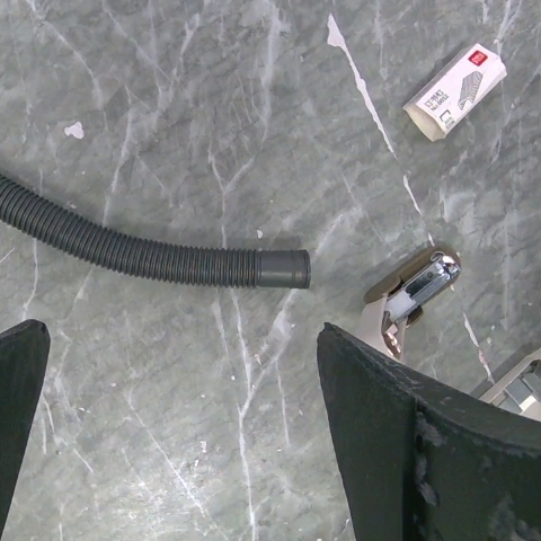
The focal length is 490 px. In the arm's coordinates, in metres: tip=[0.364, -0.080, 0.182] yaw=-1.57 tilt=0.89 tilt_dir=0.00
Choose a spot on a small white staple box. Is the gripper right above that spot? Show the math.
Small white staple box: at (469, 78)
Where the gripper would land: (191, 301)
Error right in the picture ~ 0.168 m
Error up in the picture ~ 0.138 m
Picture right, in the arm's axes = (cos(yaw), sin(yaw)) = (cos(-1.57), sin(-1.57)) = (0.001, -1.000)
Picture up, in the arm's axes = (-sin(yaw), cos(yaw)) = (1.000, 0.001)
Move = error right * picture right + error up * picture up = 0.168 * (0.001, -1.000) + 0.138 * (1.000, 0.001) = (0.138, -0.168) m
Goal = tip + move = (0.364, -0.080) + (0.138, -0.168) = (0.502, -0.248) m
Length of the move = sqrt(0.138**2 + (-0.168)**2) = 0.217 m
Lined up (within 0.02 m)? 0.217 >= 0.02, so no
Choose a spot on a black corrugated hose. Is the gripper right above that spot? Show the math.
Black corrugated hose: at (143, 258)
Where the gripper would land: (191, 301)
Error right in the picture ~ -0.029 m
Error up in the picture ~ 0.027 m
Picture right, in the arm's axes = (cos(yaw), sin(yaw)) = (cos(-1.57), sin(-1.57)) = (0.001, -1.000)
Picture up, in the arm's axes = (-sin(yaw), cos(yaw)) = (1.000, 0.001)
Move = error right * picture right + error up * picture up = -0.029 * (0.001, -1.000) + 0.027 * (1.000, 0.001) = (0.027, 0.029) m
Goal = tip + move = (0.364, -0.080) + (0.027, 0.029) = (0.391, -0.051) m
Length of the move = sqrt(0.027**2 + 0.029**2) = 0.040 m
Lined up (within 0.02 m)? 0.040 >= 0.02, so no
